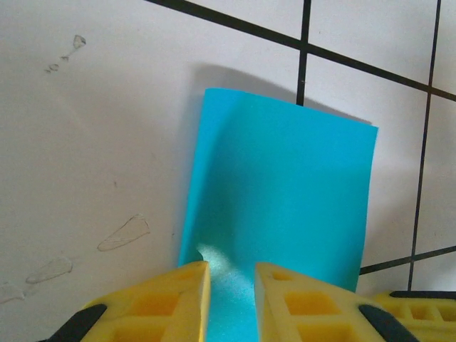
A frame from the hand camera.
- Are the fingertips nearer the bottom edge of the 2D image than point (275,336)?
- no
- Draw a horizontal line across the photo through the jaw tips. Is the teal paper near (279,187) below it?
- no
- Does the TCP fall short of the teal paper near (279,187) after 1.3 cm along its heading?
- yes
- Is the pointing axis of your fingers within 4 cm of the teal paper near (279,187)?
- yes
